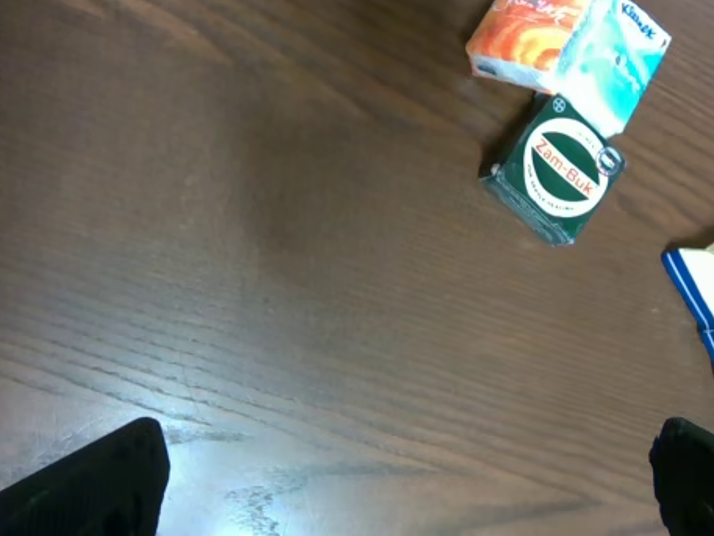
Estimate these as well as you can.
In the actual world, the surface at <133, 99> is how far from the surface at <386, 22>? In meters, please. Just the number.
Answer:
0.139
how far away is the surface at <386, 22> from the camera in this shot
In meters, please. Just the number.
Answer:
0.282
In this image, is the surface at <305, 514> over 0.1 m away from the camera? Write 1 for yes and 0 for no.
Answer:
1
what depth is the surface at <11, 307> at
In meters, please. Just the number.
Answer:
0.253
